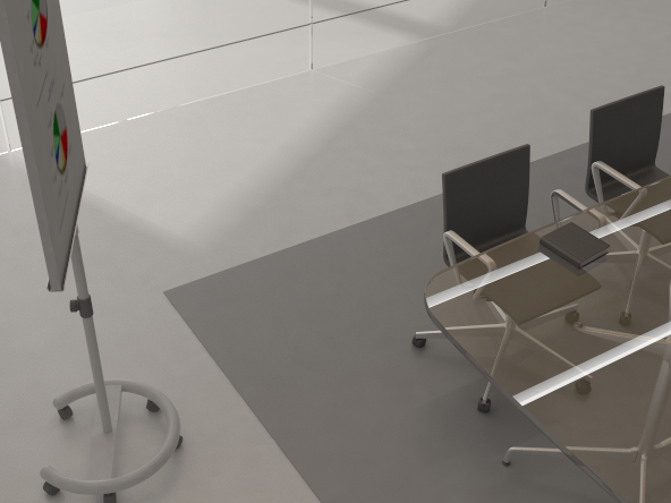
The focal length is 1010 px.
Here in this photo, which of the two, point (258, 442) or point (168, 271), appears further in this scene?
point (168, 271)

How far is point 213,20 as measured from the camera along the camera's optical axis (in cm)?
563

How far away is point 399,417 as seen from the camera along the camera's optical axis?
386 cm

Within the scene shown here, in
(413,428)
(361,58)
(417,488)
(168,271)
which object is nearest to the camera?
(417,488)

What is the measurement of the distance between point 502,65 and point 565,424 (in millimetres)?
3799

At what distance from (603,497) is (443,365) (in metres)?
0.84

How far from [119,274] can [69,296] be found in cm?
25

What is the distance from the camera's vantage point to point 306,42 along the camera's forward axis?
6048 millimetres

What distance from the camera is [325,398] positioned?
3.94 meters

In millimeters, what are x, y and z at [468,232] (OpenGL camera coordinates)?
(523, 73, -3953)

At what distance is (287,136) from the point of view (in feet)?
18.2

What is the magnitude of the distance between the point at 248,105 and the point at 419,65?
116 centimetres

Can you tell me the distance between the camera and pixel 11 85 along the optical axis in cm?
244

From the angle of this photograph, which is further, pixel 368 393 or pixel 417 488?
pixel 368 393

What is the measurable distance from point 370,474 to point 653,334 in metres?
1.13

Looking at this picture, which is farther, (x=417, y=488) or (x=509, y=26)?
(x=509, y=26)

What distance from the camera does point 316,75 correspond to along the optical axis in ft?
20.1

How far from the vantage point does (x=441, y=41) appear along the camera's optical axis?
21.4 feet

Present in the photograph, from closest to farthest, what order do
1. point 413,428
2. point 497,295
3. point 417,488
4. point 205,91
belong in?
point 497,295 → point 417,488 → point 413,428 → point 205,91

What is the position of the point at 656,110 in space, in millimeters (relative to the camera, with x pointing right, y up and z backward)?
(1396, 613, -4375)

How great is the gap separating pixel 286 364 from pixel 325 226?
988 mm

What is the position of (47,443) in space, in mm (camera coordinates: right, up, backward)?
(-1076, -716, -3740)

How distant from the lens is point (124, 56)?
544cm
